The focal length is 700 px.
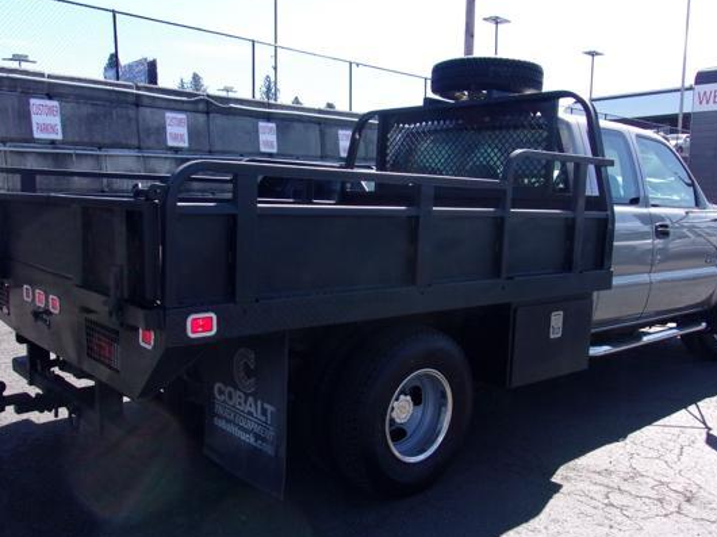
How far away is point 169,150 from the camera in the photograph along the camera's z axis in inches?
509

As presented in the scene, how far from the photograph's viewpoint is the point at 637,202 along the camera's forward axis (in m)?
5.38

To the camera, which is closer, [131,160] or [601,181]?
[601,181]

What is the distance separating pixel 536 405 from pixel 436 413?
6.13 feet

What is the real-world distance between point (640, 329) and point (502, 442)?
7.42 ft

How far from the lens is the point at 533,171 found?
4.65m

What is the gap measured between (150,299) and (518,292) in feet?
6.97

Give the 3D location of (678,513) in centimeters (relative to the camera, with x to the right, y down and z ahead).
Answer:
(169, 129, 365)

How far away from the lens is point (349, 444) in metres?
3.35

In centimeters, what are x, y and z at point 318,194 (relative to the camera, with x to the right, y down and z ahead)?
(-33, -61, 571)

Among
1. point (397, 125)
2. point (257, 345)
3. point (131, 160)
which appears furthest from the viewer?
point (131, 160)

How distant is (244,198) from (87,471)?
7.07 feet

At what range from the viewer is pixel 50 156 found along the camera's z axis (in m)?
11.2

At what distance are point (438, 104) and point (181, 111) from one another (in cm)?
903

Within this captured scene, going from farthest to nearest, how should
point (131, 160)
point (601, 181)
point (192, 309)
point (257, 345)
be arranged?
point (131, 160), point (601, 181), point (257, 345), point (192, 309)

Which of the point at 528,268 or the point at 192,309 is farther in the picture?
the point at 528,268

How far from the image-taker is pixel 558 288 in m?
4.14

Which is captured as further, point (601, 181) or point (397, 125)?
point (397, 125)

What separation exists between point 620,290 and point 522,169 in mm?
1298

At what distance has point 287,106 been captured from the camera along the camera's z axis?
615 inches

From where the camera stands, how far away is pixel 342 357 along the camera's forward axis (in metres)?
3.44

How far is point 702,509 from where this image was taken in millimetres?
3702

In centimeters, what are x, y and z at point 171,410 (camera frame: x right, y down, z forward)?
(-111, 84, 411)
